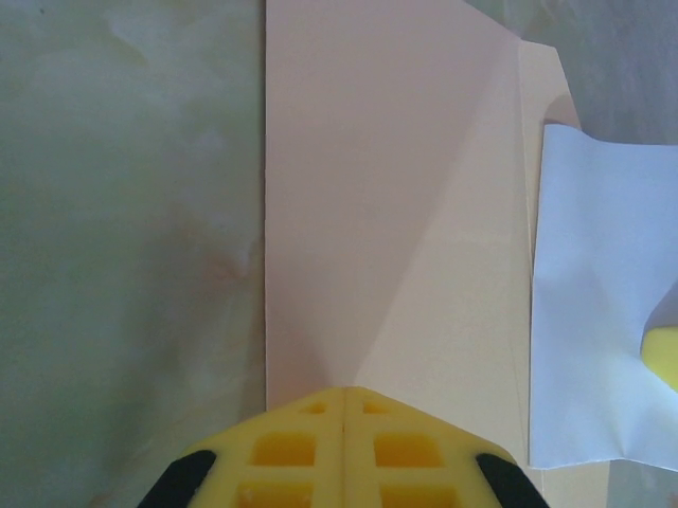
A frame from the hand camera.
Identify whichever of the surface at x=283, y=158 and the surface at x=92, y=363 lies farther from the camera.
In this photo, of the surface at x=283, y=158 and the surface at x=92, y=363, the more distant one is the surface at x=283, y=158.
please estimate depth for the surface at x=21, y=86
Measured from the camera, the surface at x=21, y=86 is 6.6 cm away.
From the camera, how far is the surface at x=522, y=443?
The camera sees the surface at x=522, y=443 at a depth of 14.4 cm.
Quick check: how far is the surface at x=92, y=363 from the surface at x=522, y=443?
The distance from the surface at x=92, y=363 to the surface at x=522, y=443 is 13.8 cm.
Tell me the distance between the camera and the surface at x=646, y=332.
The z-distance from the camera to the surface at x=646, y=332 is 16.3 cm.
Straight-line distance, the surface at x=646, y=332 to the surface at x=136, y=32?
Straight-line distance, the surface at x=646, y=332 to the surface at x=136, y=32: 19.6 cm.
